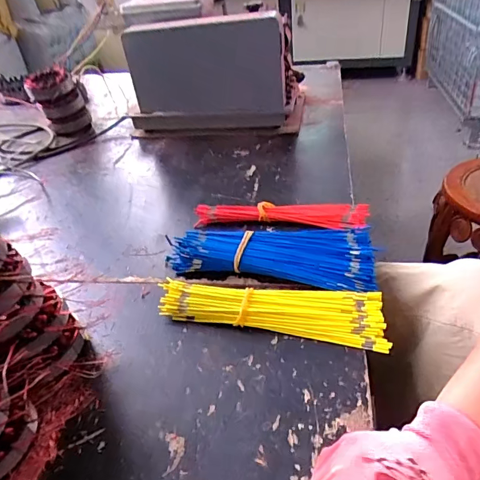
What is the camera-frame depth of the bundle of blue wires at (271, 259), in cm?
52.2
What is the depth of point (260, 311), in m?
0.446
